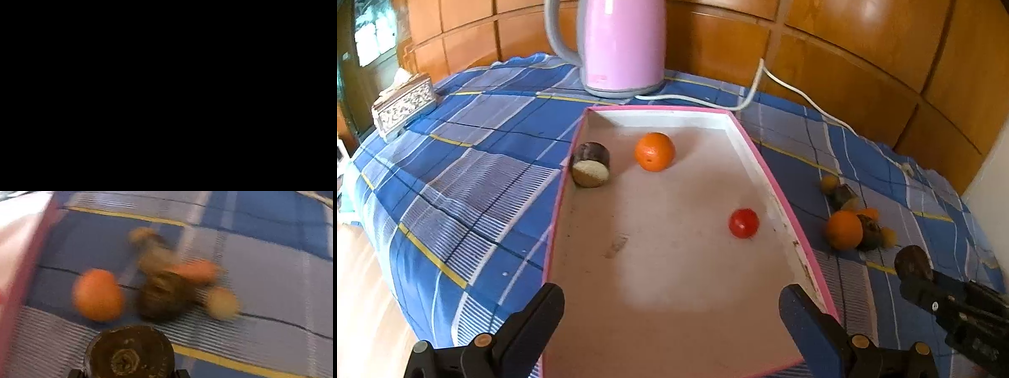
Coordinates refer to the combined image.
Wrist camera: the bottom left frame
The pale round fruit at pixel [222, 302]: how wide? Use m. That'd be about 0.030 meters.
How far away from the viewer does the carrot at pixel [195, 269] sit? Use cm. Close to 21.4 centimeters.
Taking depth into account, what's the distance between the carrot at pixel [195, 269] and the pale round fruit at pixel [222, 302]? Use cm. Straight line: 4.2 centimeters.
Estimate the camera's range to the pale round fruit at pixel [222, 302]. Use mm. 186 millimeters, roughly.
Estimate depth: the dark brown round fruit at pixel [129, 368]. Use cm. 10.8 centimeters or so.
